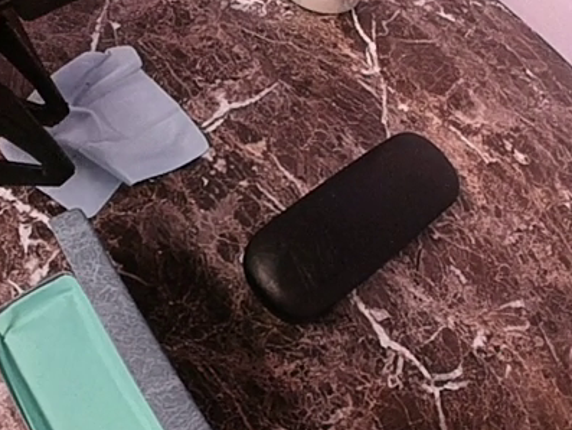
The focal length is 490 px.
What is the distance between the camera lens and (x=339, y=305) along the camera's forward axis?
0.302 metres

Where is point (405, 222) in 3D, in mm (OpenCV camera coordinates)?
(72, 4, 294)

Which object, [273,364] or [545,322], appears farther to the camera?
[545,322]

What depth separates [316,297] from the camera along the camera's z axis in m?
0.269

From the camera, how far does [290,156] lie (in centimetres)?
34.0

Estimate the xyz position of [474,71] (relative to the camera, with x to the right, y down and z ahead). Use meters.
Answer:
(0.172, -0.131, 0.416)

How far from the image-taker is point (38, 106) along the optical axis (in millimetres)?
254

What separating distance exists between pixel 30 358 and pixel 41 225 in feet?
0.281

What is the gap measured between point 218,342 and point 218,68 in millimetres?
204

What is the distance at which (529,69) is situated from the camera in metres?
0.437

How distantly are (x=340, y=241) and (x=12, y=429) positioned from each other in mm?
220

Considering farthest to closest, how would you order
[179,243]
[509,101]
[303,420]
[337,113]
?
[509,101], [337,113], [179,243], [303,420]

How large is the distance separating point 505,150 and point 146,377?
33.2cm

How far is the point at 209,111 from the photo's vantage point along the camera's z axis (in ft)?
1.130

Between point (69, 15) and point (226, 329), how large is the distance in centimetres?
29.0

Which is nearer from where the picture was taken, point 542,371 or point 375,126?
point 542,371

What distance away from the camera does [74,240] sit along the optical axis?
0.661ft

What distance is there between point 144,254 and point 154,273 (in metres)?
0.014

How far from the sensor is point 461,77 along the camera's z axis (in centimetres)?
40.9

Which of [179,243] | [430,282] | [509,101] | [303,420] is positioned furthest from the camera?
[509,101]

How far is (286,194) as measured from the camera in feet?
1.074

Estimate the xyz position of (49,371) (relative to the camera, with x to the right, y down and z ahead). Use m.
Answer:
(-0.135, 0.088, 0.250)

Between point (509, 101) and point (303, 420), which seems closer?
point (303, 420)
